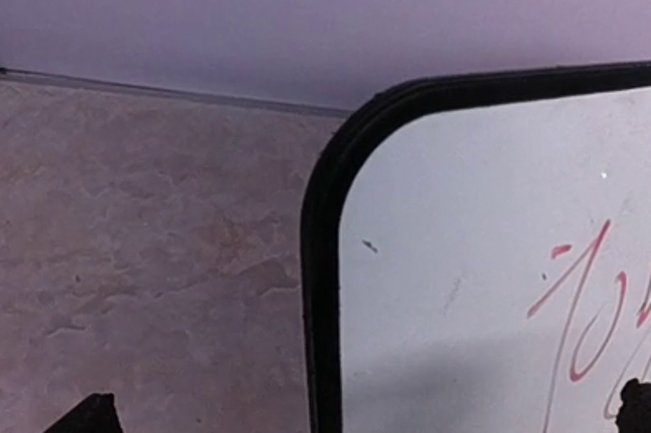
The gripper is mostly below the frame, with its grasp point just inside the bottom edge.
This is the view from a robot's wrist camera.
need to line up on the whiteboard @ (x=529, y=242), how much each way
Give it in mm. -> 35 millimetres to the right, 13 millimetres up
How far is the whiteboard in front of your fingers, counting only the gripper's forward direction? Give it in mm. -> 38 millimetres
